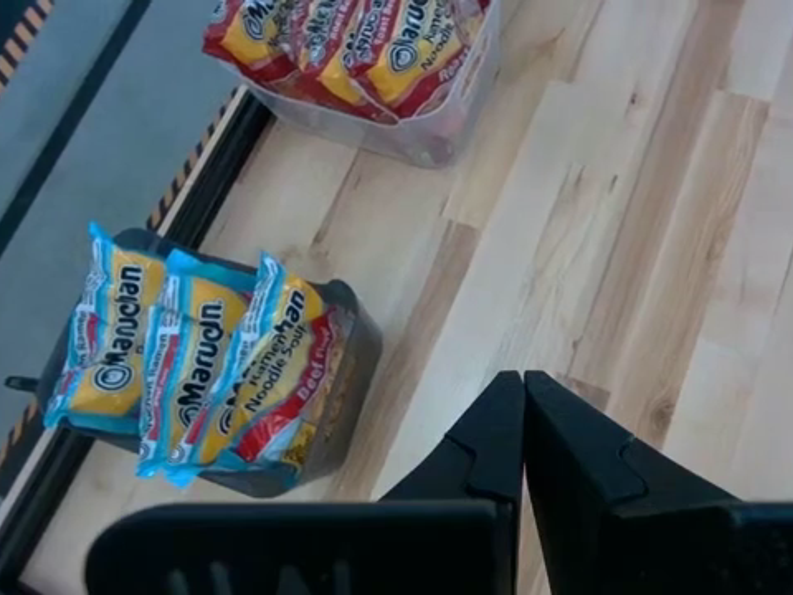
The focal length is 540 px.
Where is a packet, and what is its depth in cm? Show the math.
Location: (98, 387)
Endpoints: (90, 429), (121, 248)
Size in pixels = √((121 - 90)² + (429 - 248)²) = 184 px
True size ≈ 11.6 cm
Distance from the camera = focal length × true size / size in pixels = 540 × 11.6 / 184 = 34.0 cm
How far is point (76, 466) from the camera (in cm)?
41.4
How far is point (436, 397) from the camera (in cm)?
39.3
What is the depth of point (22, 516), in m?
0.399
